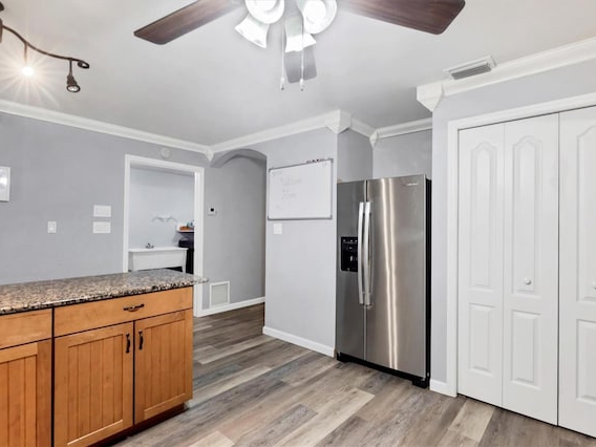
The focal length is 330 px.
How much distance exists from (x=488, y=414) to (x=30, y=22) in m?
3.77

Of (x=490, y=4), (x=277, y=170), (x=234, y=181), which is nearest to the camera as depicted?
(x=490, y=4)

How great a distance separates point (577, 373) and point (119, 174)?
4.55 m

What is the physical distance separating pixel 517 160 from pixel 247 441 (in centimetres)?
257

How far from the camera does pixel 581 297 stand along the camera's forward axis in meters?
2.08

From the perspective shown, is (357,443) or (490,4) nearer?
(490,4)

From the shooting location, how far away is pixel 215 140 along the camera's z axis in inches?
172

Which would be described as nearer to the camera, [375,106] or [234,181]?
[375,106]

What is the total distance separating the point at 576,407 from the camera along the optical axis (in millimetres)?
2082

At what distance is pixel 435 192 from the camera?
265cm

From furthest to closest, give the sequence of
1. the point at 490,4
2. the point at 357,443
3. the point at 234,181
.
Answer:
the point at 234,181, the point at 357,443, the point at 490,4

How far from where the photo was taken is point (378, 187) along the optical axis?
2.97 metres

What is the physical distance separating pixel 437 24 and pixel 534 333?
207 centimetres

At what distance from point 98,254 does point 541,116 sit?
4309mm

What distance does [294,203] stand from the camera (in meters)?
3.72

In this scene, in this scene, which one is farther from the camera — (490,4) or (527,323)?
(527,323)

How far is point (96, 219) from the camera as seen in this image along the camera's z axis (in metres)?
3.72

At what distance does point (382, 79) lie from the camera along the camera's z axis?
255 cm

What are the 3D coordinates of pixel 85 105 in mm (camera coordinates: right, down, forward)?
(-2038, -1131, 3171)

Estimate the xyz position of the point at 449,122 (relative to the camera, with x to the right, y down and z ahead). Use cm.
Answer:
(119, -80, 259)

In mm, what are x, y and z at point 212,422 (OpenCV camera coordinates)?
(-565, 1316, 2183)

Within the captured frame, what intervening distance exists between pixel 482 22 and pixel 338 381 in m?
2.72

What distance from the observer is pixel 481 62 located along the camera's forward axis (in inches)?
88.4
